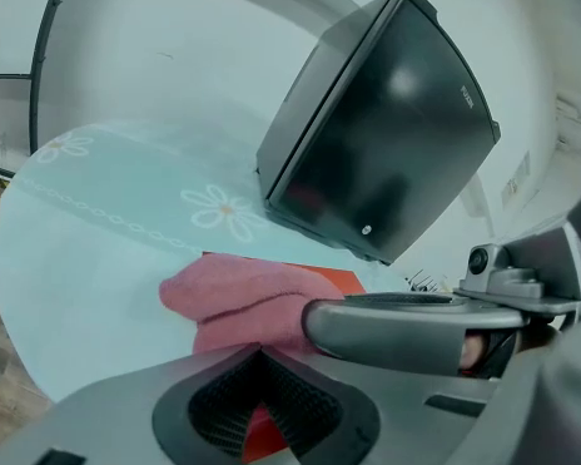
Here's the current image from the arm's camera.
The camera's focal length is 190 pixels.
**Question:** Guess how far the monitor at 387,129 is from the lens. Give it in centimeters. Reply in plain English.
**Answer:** The camera is separated from the monitor at 387,129 by 28.1 centimetres.

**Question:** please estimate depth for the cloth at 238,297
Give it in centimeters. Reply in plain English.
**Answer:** Relative to the camera, the cloth at 238,297 sits at a depth of 11.6 centimetres.

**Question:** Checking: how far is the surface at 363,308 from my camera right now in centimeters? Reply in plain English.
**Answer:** Along the camera's viewing axis, the surface at 363,308 is 7.8 centimetres out.

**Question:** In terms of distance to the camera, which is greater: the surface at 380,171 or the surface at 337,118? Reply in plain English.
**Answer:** Depth comparison of the surface at 380,171 and the surface at 337,118: the farther is the surface at 380,171.

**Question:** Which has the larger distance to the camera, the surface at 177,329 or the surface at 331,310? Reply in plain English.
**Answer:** Comparing the surface at 177,329 with the surface at 331,310, the object at greater depth is the surface at 177,329.

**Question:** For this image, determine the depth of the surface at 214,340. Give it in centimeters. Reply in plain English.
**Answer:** The scene depth at the surface at 214,340 is 10.6 centimetres.

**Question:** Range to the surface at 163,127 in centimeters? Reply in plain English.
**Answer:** From where the picture was taken, the surface at 163,127 is about 46.4 centimetres away.

